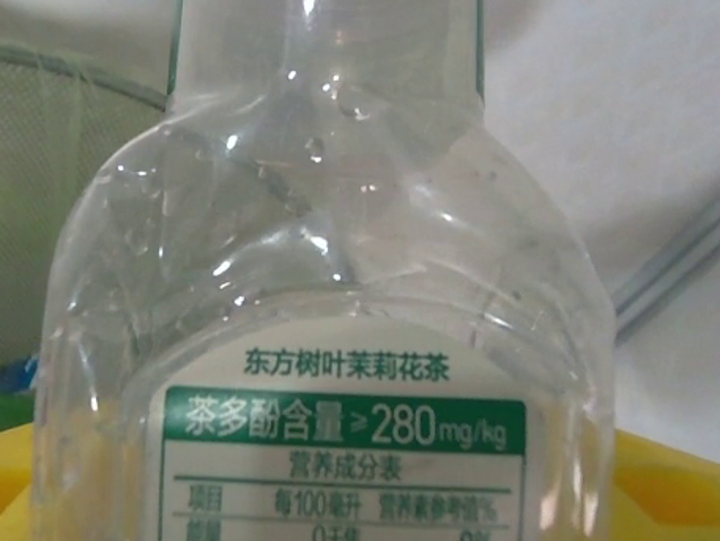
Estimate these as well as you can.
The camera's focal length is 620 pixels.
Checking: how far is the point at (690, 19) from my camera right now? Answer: 42 cm
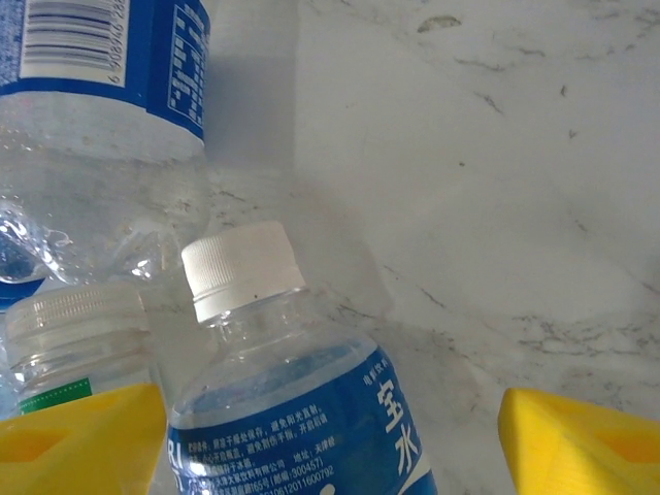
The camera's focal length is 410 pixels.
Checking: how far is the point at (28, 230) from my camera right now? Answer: 10 cm
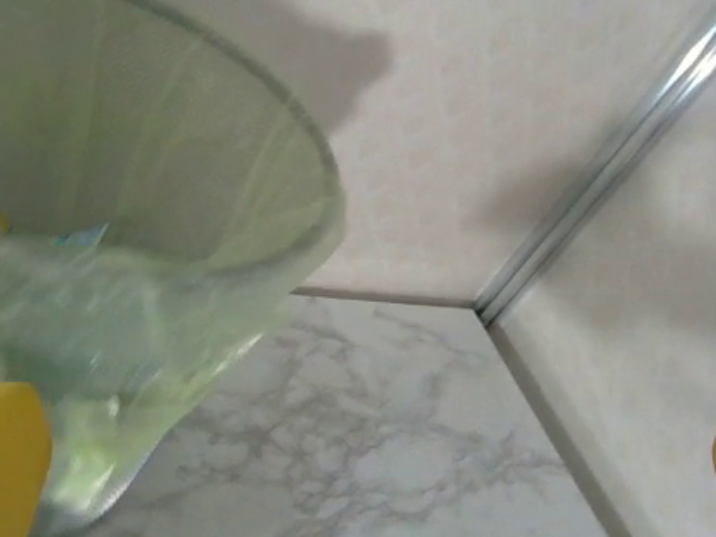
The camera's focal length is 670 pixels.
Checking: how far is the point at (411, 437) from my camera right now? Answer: 67 cm
